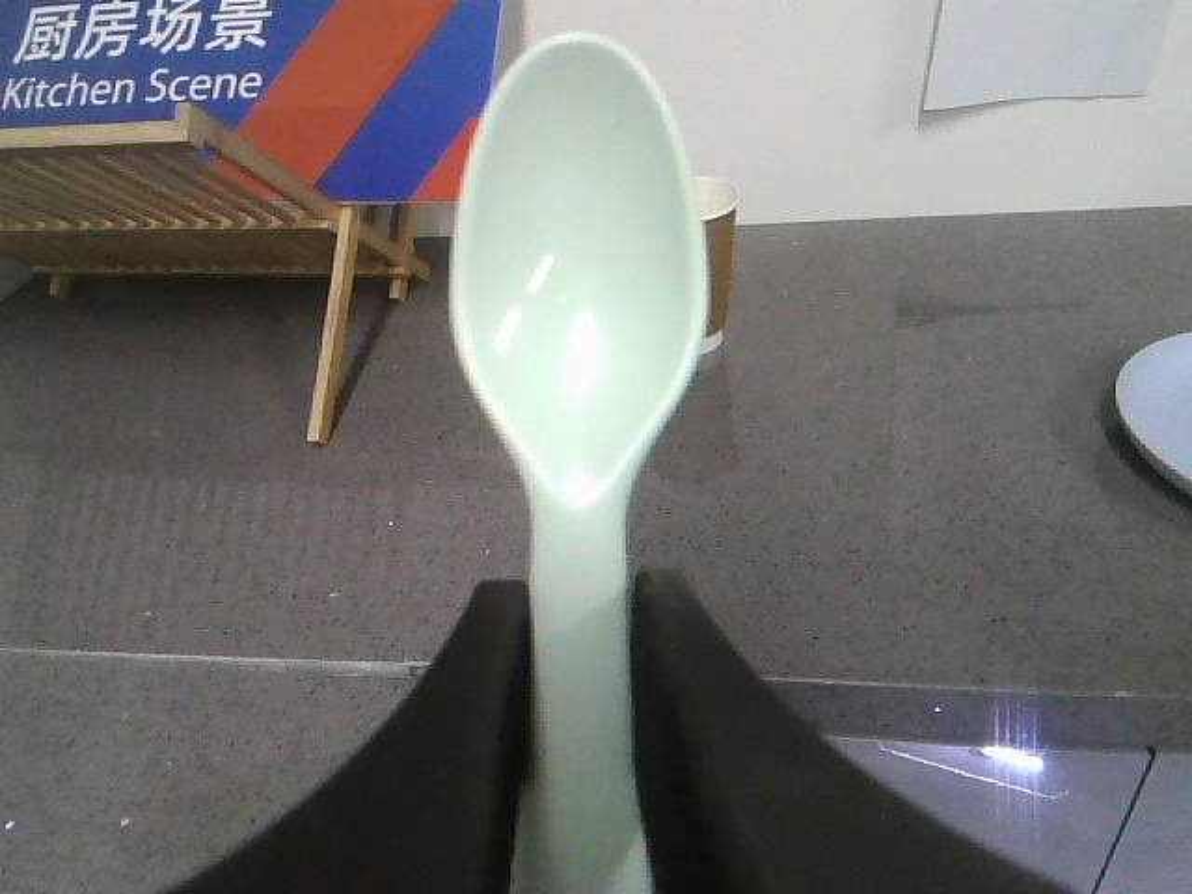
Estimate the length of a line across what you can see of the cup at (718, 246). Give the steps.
Actual span ≈ 13.9 cm
Edges: (716, 177), (722, 340)
Span in the image = √((722 − 716)² + (340 − 177)²) = 163 px
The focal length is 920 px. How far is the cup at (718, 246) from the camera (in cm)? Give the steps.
Depth = focal length × actual span / span in the image = 920 × 13.9 / 163 = 78.5 cm
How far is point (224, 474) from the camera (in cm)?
71.5
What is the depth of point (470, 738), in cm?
7.9
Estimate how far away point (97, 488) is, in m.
0.719
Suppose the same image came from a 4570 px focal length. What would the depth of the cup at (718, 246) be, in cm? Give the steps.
Depth = focal length × actual span / span in the image = 4570 × 13.9 / 163 = 389.7 cm
